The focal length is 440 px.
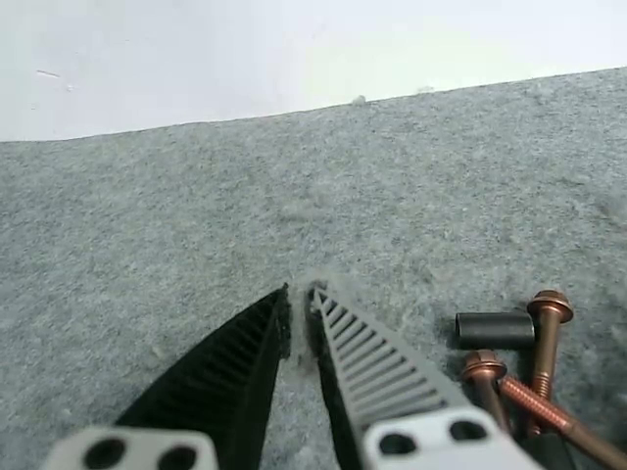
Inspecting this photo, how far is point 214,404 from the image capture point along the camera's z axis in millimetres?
87

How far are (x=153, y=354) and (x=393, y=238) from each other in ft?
0.54

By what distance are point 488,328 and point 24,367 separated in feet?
0.87

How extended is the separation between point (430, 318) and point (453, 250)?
55mm

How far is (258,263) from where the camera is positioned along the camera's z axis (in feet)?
0.97

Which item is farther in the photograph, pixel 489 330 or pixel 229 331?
pixel 489 330

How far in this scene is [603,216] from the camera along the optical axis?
0.27m

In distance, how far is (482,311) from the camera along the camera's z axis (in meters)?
0.24

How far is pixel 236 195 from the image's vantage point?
360 mm

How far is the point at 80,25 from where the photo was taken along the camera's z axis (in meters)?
0.42

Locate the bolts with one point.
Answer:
(546, 358)

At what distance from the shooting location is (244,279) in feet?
0.94

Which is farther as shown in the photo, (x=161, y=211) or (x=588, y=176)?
(x=161, y=211)

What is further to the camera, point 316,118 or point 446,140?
point 316,118

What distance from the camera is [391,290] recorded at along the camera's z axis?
259 millimetres

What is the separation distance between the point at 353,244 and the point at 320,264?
2.7 cm

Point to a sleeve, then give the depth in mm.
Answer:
[493,328], 214 mm

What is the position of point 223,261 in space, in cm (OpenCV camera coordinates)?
(-6.2, 1.7, 30.4)

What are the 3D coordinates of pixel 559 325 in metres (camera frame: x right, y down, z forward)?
(0.119, 0.043, 0.214)
